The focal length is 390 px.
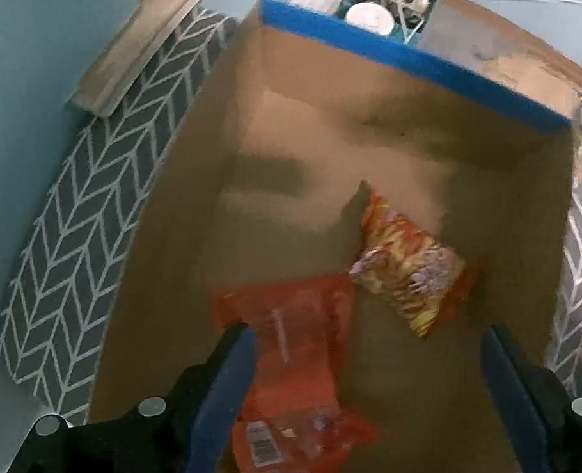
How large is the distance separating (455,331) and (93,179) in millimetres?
320

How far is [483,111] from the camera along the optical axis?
0.23 meters

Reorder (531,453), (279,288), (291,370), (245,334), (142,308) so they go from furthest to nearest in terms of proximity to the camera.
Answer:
(279,288) → (291,370) → (142,308) → (245,334) → (531,453)

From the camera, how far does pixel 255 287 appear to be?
0.901 feet

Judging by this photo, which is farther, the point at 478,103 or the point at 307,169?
the point at 307,169

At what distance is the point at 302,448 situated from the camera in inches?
8.62

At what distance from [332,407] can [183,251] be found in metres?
0.14

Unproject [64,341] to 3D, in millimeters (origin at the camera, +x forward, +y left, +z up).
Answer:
(275, 190, -84)

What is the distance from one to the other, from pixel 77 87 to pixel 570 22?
55.90 inches

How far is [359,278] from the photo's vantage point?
0.27 metres

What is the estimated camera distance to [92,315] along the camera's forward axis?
0.920 feet

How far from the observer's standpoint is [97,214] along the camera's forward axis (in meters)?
0.30

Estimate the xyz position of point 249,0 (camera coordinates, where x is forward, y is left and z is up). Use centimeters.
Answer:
(48.9, 7.3, 33.4)

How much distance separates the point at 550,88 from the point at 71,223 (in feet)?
4.85

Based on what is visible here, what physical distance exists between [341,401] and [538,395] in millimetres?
217

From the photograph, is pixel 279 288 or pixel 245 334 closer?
pixel 245 334

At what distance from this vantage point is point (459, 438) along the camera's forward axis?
228 mm

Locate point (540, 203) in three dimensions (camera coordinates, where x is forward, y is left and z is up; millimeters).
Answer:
(219, -163, 21)

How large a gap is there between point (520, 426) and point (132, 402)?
223mm

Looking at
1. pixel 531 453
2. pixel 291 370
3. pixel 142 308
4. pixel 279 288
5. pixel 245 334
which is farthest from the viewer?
pixel 279 288

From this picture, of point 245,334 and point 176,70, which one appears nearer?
point 245,334

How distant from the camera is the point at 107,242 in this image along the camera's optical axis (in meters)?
0.29

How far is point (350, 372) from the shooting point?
27.3cm
